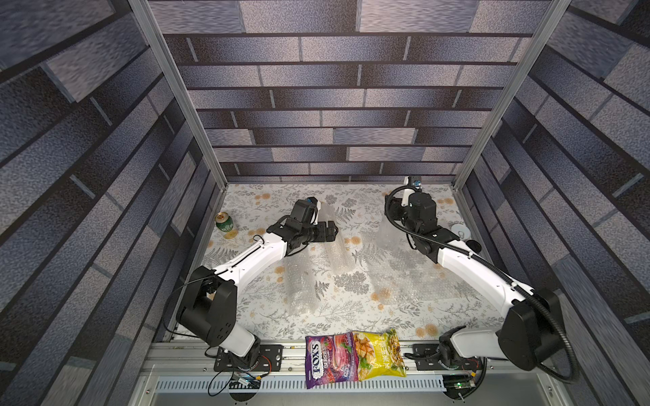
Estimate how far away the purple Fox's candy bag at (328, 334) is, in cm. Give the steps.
Actual size ≈ 14.9 cm
Edge pixels: (305, 336), (351, 331)
Size in pixels = √((351 − 305)² + (336 − 331)²) = 46 px
Focal length ≈ 250 px
Distance = focal length × actual size / size in pixels = 250 × 14.9 / 46 = 81.0 cm
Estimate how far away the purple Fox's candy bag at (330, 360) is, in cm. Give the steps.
Actual size ≈ 15.7 cm
Edge pixels: (305, 362), (356, 357)
Size in pixels = √((356 − 305)² + (362 − 357)²) = 51 px
Distance = focal length × actual size / size in pixels = 250 × 15.7 / 51 = 77.0 cm
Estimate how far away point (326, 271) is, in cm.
93.7
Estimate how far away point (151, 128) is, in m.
0.77
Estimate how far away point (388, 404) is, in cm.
68.7
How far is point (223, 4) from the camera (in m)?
0.72
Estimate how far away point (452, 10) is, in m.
0.74
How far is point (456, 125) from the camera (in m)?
1.04
